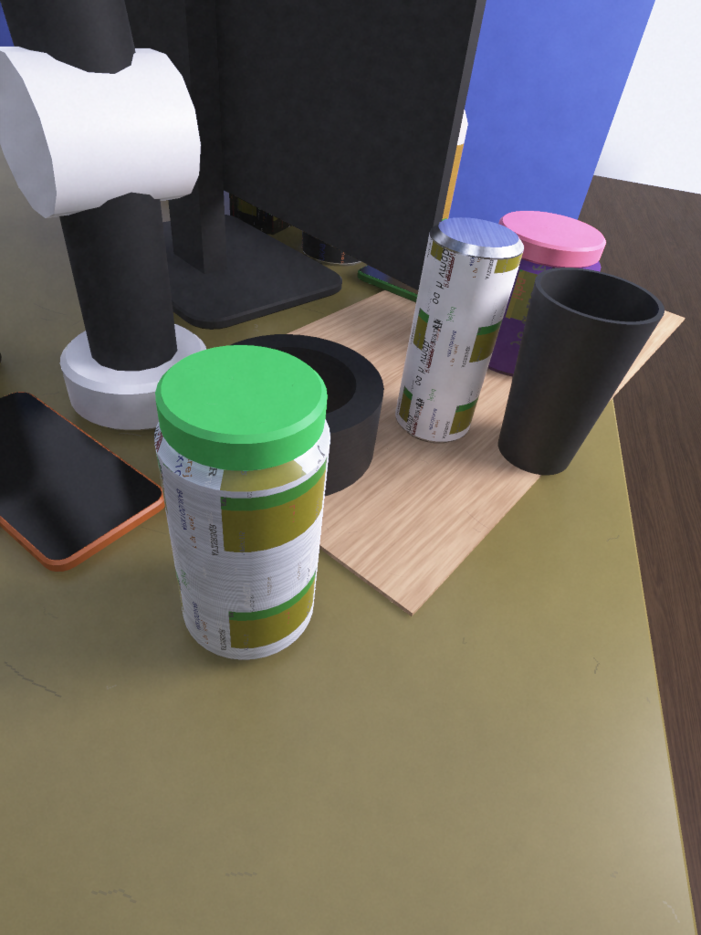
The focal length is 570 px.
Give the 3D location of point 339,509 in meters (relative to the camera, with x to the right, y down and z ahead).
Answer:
(-0.007, 0.024, 0.331)

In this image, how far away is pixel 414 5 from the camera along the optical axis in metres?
0.306

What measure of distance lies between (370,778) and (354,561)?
4.22 inches

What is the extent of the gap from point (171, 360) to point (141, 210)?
0.094 m

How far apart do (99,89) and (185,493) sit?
0.201 meters

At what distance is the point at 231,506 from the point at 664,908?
0.211 metres

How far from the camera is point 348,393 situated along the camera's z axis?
0.366m

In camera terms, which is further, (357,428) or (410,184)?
(410,184)

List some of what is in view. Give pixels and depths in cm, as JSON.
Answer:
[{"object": "jar", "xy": [244, 493], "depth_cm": 18.3}, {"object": "monitor", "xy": [309, 140], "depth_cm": 40.1}]

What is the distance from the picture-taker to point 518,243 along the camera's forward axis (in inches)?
12.16

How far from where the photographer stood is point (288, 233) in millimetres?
658

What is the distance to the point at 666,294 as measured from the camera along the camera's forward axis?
8.784ft

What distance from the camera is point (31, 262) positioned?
21.04 inches

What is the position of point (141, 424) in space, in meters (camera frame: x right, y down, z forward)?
(-0.132, -0.027, 0.357)

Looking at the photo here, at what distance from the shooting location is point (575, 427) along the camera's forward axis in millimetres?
342

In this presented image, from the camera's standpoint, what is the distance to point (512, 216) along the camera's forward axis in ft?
1.409

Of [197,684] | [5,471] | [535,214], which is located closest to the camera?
[197,684]

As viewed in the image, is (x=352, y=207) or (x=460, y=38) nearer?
(x=460, y=38)
